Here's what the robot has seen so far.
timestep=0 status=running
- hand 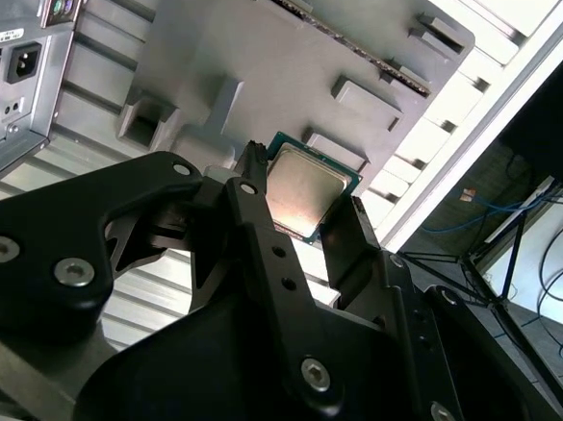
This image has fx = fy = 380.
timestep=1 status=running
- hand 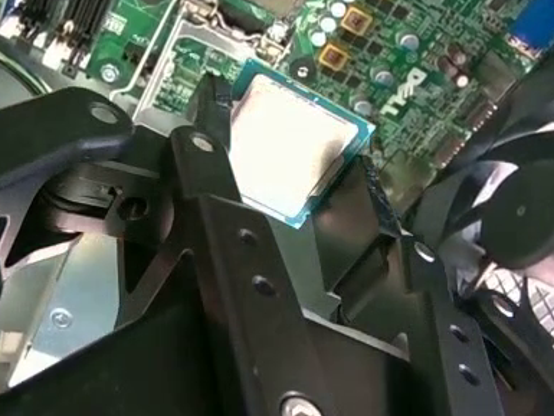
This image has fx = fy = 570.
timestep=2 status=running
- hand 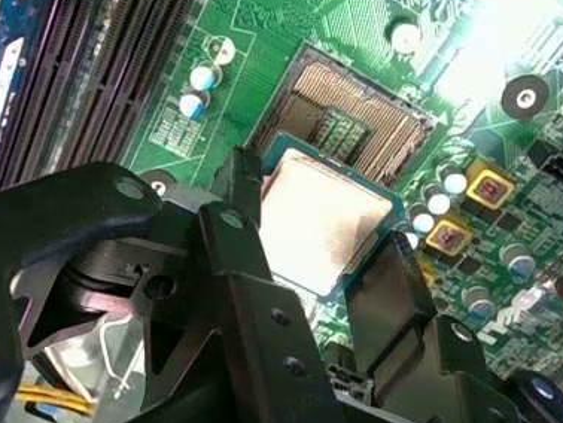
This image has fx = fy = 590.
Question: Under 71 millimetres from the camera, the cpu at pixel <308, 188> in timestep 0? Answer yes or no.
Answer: no

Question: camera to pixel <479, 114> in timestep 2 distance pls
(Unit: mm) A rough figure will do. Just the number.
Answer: 164

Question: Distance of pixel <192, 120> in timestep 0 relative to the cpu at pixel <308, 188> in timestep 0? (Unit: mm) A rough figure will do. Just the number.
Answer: 195

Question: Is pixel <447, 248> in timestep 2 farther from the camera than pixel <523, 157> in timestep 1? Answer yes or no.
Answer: no

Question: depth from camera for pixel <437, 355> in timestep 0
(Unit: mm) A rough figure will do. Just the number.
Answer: 83

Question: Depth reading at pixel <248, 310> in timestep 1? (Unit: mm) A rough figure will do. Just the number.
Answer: 75

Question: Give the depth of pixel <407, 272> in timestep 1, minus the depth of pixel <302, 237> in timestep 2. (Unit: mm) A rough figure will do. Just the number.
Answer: -39

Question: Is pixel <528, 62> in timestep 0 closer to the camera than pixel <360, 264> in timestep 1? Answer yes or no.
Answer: no

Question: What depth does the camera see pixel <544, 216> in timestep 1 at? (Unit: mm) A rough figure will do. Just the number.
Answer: 177

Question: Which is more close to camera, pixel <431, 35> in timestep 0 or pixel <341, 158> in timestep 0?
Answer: pixel <431, 35> in timestep 0

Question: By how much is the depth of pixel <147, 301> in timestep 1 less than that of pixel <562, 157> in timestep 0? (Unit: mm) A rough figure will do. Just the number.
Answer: 923

